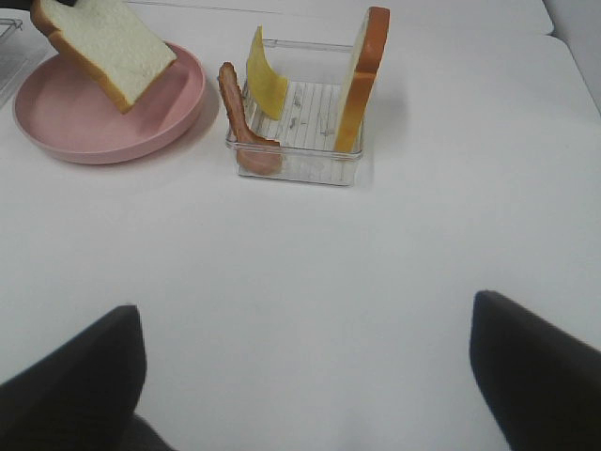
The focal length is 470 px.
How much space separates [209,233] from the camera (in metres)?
0.438

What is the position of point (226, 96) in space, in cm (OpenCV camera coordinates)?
(-7.0, -10.7, 44.8)

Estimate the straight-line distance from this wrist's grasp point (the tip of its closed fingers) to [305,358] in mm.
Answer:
257

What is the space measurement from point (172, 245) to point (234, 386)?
143mm

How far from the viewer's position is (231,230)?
441 millimetres

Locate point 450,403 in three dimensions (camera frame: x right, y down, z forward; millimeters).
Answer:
(109, 141, 344)

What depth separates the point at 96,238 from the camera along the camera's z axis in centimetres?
43.3

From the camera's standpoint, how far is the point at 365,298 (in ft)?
1.303

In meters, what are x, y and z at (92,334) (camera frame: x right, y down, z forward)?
(-0.044, 0.026, 0.099)

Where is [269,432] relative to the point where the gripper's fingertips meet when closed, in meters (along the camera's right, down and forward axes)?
(-0.022, 0.125, 0.209)

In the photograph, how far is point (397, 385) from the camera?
13.84 inches

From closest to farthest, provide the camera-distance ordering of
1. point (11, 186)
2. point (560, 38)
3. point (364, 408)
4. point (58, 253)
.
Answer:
point (364, 408) < point (58, 253) < point (11, 186) < point (560, 38)

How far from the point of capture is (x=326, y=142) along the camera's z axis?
0.520 meters

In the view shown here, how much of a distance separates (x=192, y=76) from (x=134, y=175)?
15.3 centimetres

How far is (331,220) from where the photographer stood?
1.478ft

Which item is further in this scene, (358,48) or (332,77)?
(332,77)

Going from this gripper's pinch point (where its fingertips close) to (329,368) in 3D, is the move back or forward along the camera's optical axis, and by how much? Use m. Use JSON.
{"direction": "forward", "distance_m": 0.238}

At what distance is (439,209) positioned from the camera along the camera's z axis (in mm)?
460

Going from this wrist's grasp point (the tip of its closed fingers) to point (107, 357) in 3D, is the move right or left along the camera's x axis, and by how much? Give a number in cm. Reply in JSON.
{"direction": "left", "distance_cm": 4.0}

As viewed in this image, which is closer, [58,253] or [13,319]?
[13,319]

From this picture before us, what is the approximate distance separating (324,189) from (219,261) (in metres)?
0.131

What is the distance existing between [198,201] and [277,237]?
90mm

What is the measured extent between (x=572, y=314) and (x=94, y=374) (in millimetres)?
401

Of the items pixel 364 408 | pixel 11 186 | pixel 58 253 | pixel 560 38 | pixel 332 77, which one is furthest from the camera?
pixel 560 38

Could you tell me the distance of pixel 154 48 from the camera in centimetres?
50.0

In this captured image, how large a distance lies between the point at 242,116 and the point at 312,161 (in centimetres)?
8.1

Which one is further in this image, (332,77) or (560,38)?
(560,38)
